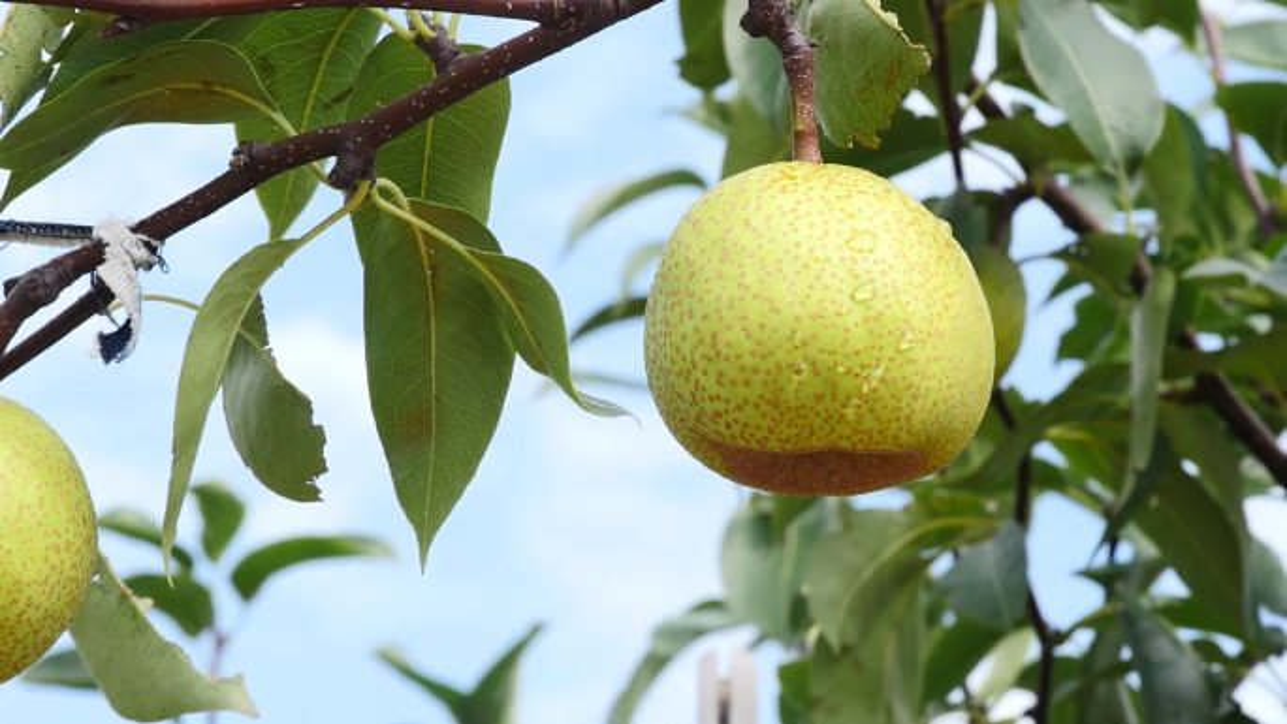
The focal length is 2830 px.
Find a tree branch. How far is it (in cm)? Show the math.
Position in the image: (1235, 138)
Opposite edges: (1203, 14), (1267, 237)
Apparent span = √((1267 − 1203)² + (237 − 14)²) = 232 px
Physical span ≈ 9.8 cm
Distance from the camera = focal length × physical span ÷ apparent span = 2830 × 9.8 ÷ 232 = 119.5 cm
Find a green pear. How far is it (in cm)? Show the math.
Position in the image: (819, 331)
Opposite edges: (665, 260), (985, 410)
Apparent span = √((985 − 665)² + (410 − 260)²) = 353 px
Physical span ≈ 8.2 cm
Distance from the camera = focal length × physical span ÷ apparent span = 2830 × 8.2 ÷ 353 = 65.7 cm
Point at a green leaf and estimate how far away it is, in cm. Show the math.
Position in the image: (429, 363)
Opposite edges: (418, 205), (422, 563)
Apparent span = √((422 − 418)² + (563 − 205)²) = 358 px
Physical span ≈ 9.8 cm
Distance from the camera = focal length × physical span ÷ apparent span = 2830 × 9.8 ÷ 358 = 77.5 cm
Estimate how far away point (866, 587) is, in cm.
108.2
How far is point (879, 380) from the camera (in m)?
0.65
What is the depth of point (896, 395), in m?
0.65
